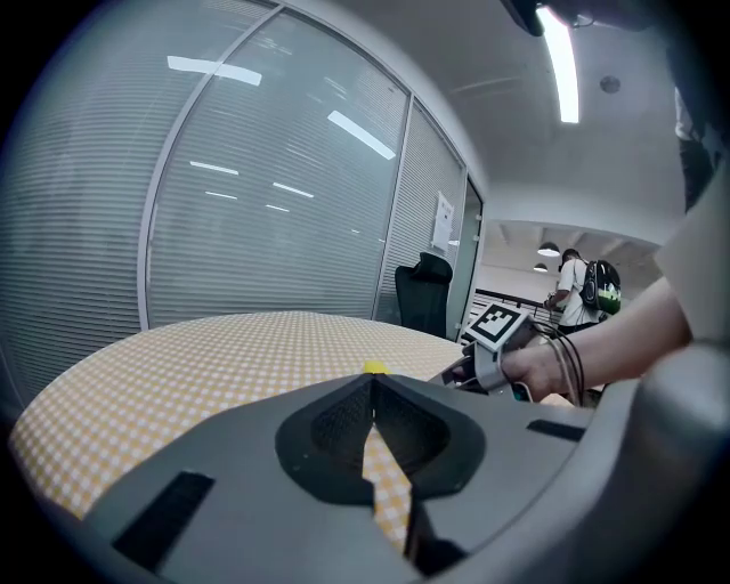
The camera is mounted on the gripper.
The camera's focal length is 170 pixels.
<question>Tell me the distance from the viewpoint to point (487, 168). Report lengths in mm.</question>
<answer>About 2029 mm</answer>
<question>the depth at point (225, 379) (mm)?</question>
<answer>About 215 mm</answer>
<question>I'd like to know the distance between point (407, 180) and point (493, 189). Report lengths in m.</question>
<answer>About 2.257 m</answer>
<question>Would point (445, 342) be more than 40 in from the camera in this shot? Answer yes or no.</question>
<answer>No</answer>
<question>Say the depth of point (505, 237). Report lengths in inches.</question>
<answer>About 95.5 in</answer>
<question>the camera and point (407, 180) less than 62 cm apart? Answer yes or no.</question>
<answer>No</answer>
